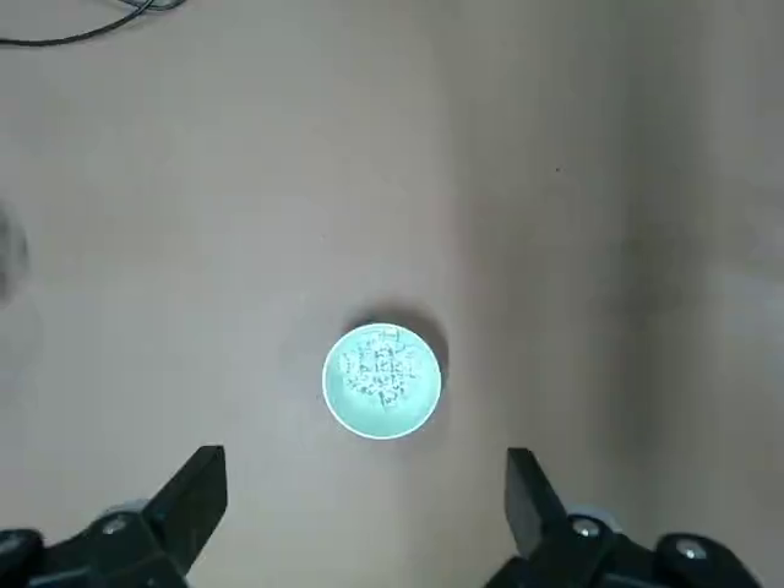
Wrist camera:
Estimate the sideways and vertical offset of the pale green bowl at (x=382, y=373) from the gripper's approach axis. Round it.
left: 1 centimetre / down: 9 centimetres
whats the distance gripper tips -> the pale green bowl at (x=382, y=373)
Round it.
43 centimetres
